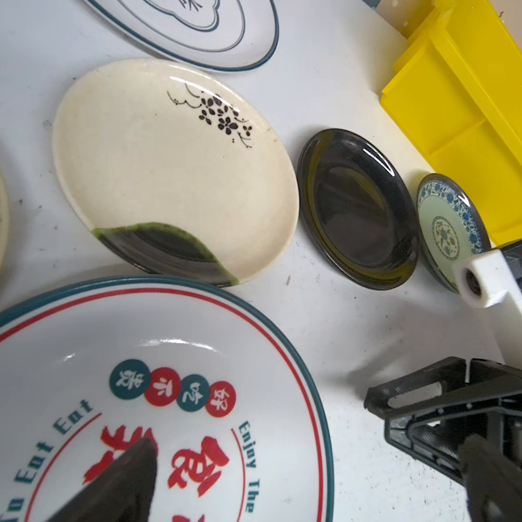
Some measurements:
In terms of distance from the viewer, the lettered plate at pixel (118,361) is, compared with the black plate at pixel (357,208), closer.
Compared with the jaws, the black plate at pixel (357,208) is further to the right in the image.
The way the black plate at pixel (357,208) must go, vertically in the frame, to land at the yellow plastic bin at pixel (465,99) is up.
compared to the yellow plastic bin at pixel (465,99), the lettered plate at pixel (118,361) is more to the left in this shot.
